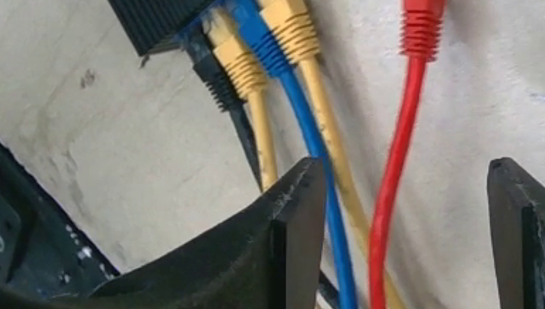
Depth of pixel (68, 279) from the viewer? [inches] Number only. 15.6
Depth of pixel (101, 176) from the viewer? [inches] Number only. 13.7
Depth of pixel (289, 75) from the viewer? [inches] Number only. 8.7
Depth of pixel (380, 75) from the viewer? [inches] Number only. 8.4
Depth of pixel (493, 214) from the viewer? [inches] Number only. 5.2
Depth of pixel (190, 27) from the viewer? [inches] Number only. 9.3
